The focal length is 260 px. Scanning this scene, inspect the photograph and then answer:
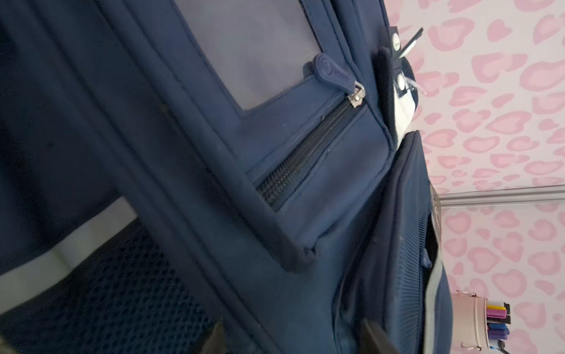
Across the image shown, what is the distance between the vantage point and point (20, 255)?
88mm

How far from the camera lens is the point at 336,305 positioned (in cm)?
11.8

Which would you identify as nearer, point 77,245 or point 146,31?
point 146,31

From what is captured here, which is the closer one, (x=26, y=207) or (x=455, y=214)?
(x=26, y=207)

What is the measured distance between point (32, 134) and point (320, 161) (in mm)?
111

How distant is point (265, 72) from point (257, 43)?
0.013m

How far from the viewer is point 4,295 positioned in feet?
0.276

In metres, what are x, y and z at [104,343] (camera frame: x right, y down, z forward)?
(-0.068, 0.060, 0.100)

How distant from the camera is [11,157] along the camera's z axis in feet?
0.306

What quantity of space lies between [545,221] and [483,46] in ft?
1.806

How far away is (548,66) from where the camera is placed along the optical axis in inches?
17.16

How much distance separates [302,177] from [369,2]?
0.179 m

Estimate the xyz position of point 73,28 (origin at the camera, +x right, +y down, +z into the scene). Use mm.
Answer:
(-53, -35, 70)

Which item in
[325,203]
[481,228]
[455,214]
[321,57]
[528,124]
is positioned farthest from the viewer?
[455,214]

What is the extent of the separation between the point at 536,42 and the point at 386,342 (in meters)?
0.559

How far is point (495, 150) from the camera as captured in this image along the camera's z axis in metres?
0.621

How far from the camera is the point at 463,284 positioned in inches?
28.82

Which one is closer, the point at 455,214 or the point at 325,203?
the point at 325,203

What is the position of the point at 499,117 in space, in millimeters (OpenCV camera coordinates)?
(463, -117, 543)

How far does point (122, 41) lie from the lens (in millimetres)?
74

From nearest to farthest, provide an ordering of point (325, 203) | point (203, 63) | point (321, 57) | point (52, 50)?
point (52, 50)
point (203, 63)
point (325, 203)
point (321, 57)

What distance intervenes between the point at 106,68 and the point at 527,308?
939 millimetres

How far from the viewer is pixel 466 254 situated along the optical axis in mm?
760
